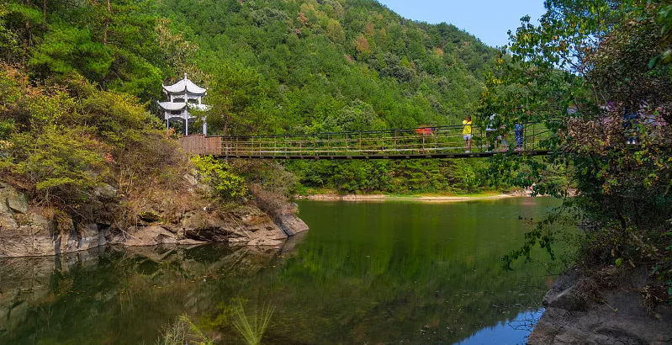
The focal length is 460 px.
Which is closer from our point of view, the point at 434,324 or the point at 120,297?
the point at 434,324

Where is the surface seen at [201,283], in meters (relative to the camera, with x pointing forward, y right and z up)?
(12.76, -3.75, -3.11)

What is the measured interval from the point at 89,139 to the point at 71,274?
6218 mm

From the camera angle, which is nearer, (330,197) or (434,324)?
(434,324)

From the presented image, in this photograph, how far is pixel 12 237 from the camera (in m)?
14.5

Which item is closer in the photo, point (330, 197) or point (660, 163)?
point (660, 163)

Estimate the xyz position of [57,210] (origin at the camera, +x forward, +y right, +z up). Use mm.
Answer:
(15430, -9393, -1291)

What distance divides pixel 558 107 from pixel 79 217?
53.6ft

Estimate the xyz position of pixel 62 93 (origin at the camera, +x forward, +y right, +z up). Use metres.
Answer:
(16.52, -9.87, 2.84)

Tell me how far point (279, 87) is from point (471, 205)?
36.9 meters

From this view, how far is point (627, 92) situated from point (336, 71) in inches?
2774

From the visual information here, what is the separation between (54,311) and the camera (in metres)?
10.3

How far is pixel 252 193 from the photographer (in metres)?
20.8

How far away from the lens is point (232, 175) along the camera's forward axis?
19109mm

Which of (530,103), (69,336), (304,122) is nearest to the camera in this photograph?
(530,103)

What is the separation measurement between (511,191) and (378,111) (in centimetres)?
2027

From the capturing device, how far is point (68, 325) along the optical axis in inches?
376

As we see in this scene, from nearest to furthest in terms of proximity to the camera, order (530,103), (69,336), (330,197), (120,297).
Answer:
(530,103) < (69,336) < (120,297) < (330,197)

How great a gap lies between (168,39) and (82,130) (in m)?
16.4

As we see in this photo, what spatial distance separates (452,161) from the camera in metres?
52.1

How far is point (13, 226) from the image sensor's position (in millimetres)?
14531

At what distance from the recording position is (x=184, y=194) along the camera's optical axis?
19234 millimetres

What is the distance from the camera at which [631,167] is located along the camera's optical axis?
21.1ft
